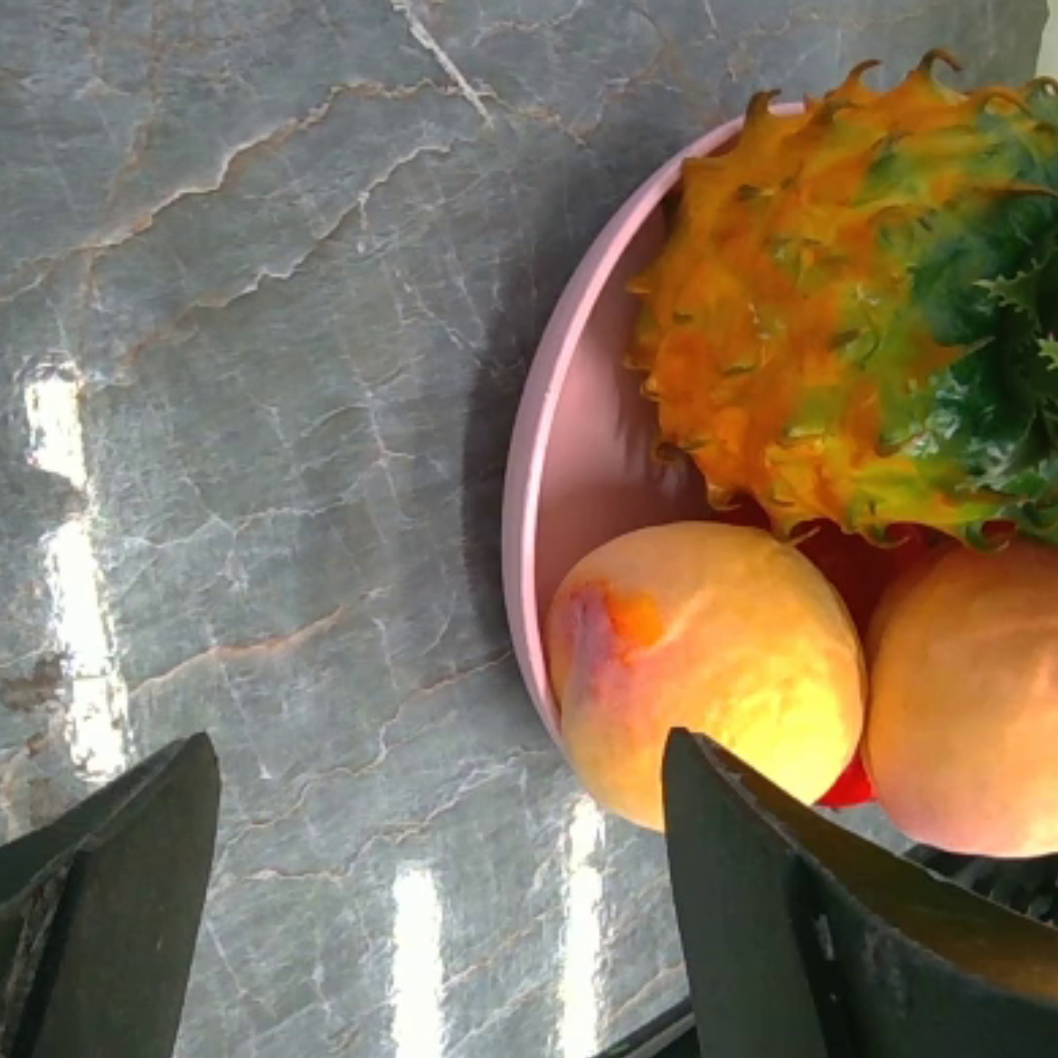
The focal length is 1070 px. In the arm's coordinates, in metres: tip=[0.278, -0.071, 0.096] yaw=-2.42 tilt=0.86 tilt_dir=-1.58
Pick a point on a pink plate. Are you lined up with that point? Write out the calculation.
Pink plate: pixel (587, 481)
Where the gripper would land, going straight down: (167, 622)
Offset right in the picture: about 0.116 m
Offset up in the picture: about 0.019 m
Picture right, in the arm's axes = (cos(yaw), sin(yaw)) = (cos(-2.42), sin(-2.42)) = (-0.751, -0.661)
Picture up, in the arm's axes = (-sin(yaw), cos(yaw)) = (0.661, -0.751)
Move = offset right * picture right + offset up * picture up = 0.116 * (-0.751, -0.661) + 0.019 * (0.661, -0.751) = (-0.075, -0.091) m
Target = tip + move = (0.278, -0.071) + (-0.075, -0.091) = (0.203, -0.162) m
Distance to move = sqrt((-0.075)^2 + (-0.091)^2) = 0.118 m
Lined up (within 0.02 m)? 0.118 >= 0.02, so no
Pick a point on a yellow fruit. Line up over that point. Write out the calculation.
Yellow fruit: pixel (695, 625)
Where the gripper would land, going straight down: (167, 622)
Offset right in the picture: about 0.089 m
Offset up in the picture: about -0.002 m
Picture right, in the arm's axes = (cos(yaw), sin(yaw)) = (cos(-2.42), sin(-2.42)) = (-0.751, -0.661)
Picture up, in the arm's axes = (-sin(yaw), cos(yaw)) = (0.661, -0.751)
Move = offset right * picture right + offset up * picture up = 0.089 * (-0.751, -0.661) + (-0.002) * (0.661, -0.751) = (-0.068, -0.057) m
Target = tip + move = (0.278, -0.071) + (-0.068, -0.057) = (0.210, -0.128) m
Distance to move = sqrt((-0.068)^2 + (-0.057)^2) = 0.089 m
Already lined up (within 0.02 m)? 0.089 >= 0.02, so no
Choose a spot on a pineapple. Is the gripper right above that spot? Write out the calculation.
Pineapple: pixel (942, 310)
Where the gripper would land, going straight down: (167, 622)
Offset right in the picture: about 0.107 m
Offset up in the picture: about 0.061 m
Picture right, in the arm's axes = (cos(yaw), sin(yaw)) = (cos(-2.42), sin(-2.42)) = (-0.751, -0.661)
Picture up, in the arm's axes = (-sin(yaw), cos(yaw)) = (0.661, -0.751)
Move = offset right * picture right + offset up * picture up = 0.107 * (-0.751, -0.661) + 0.061 * (0.661, -0.751) = (-0.040, -0.117) m
Target = tip + move = (0.278, -0.071) + (-0.040, -0.117) = (0.238, -0.188) m
Distance to move = sqrt((-0.040)^2 + (-0.117)^2) = 0.124 m
Lined up (within 0.02 m)? 0.124 >= 0.02, so no
